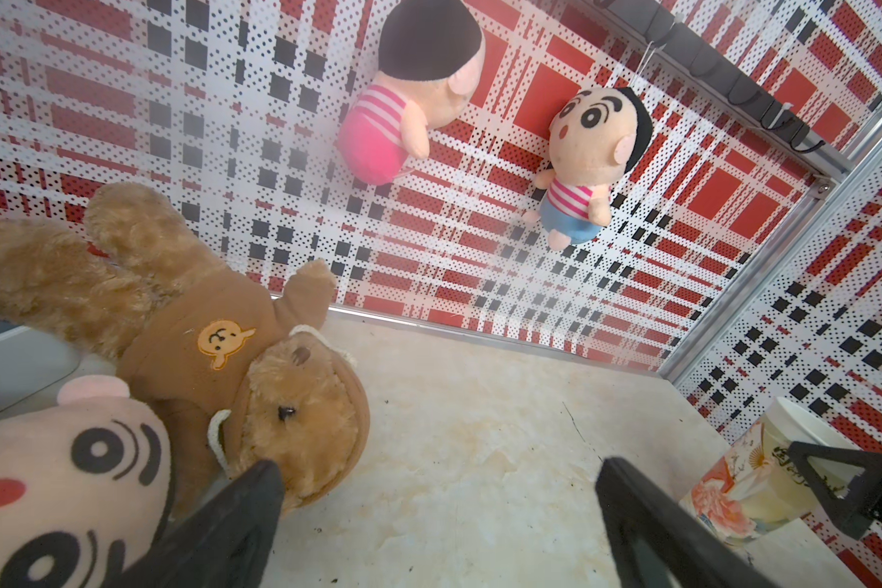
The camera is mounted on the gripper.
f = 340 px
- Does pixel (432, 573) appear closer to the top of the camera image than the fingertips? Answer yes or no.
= No.
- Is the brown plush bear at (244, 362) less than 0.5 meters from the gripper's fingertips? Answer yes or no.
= Yes.
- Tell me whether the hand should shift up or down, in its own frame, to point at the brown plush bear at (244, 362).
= Down.
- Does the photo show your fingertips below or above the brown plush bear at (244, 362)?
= Below.
